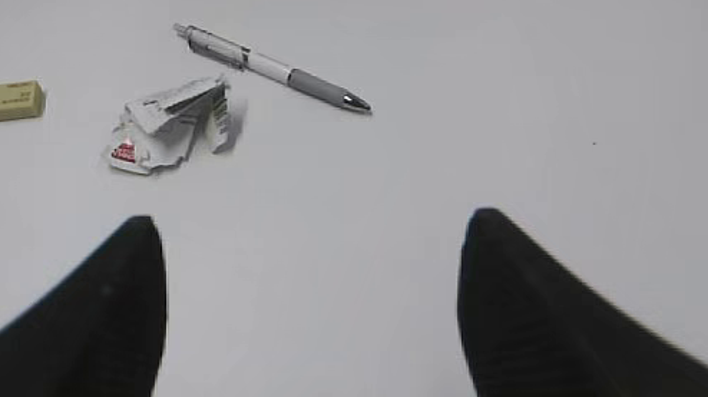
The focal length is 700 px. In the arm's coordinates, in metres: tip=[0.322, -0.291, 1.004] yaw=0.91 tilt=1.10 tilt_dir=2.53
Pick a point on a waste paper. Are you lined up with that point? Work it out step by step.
Waste paper: pixel (169, 122)
Going straight down, the gripper lands: below the image
Error right in the image ≈ -0.092 m
Error up in the image ≈ 0.190 m
Image right, in the arm's axes = (cos(yaw), sin(yaw)) = (cos(0.91), sin(0.91)) = (0.614, 0.790)
Image up, in the arm's axes = (-sin(yaw), cos(yaw)) = (-0.790, 0.614)
Move = error right · image right + error up · image up = -0.092 · (0.614, 0.790) + 0.190 · (-0.790, 0.614) = (-0.207, 0.044) m
Target = tip + move = (0.322, -0.291) + (-0.207, 0.044) = (0.115, -0.247) m
Distance to move = √((-0.207)² + 0.044²) = 0.212 m
Lined up (within 0.02 m)? 0.212 ≥ 0.02, so no
